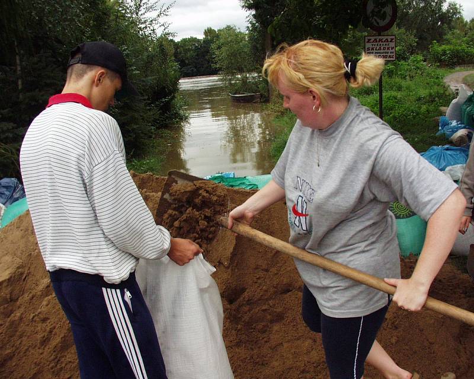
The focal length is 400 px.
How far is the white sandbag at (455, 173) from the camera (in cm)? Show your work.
Edges: (443, 172), (463, 172)
Actual span: about 17.9 cm
Apparent span = 463 - 443 = 20 px
Distance from the camera = focal length * actual span / apparent span = 400 * 17.9 / 20 = 358.0 cm
